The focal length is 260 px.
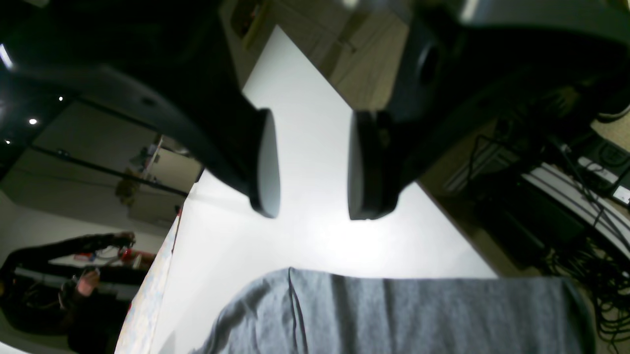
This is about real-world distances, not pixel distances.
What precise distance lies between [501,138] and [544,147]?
114mm

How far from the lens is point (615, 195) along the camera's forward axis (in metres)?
0.54

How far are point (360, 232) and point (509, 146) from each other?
0.76 metres

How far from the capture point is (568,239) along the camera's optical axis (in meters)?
0.58

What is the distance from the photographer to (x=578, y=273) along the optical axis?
1.811 feet

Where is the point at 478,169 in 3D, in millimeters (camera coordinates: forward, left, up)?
(816, -498, 24)

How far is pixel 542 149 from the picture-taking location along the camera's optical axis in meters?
0.69

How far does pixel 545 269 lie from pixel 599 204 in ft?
0.58

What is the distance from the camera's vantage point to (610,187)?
54.7 centimetres

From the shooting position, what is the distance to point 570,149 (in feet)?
2.10

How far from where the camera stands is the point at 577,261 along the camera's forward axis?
55.8cm

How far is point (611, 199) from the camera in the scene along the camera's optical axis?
0.54 meters

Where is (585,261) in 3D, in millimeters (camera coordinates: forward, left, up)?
(545, -564, -176)

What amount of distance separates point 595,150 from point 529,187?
0.500ft

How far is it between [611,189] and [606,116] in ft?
0.59

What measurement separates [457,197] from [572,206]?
0.28m

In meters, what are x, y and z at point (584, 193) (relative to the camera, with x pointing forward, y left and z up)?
(0.586, -0.598, -0.037)

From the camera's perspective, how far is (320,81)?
408 millimetres
